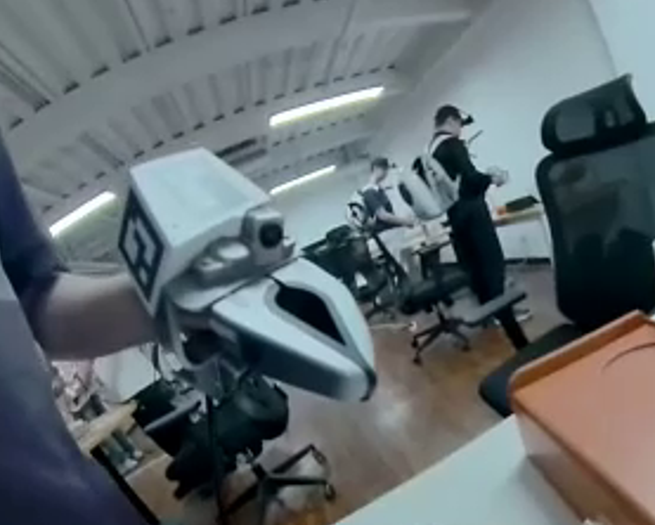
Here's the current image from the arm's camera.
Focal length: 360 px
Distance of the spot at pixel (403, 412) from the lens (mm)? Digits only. 2014
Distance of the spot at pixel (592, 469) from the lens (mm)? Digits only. 130
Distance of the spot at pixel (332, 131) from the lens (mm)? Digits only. 5489
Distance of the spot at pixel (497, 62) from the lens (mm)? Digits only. 3252
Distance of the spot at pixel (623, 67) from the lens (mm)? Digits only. 1946
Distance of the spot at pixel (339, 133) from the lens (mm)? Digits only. 5494
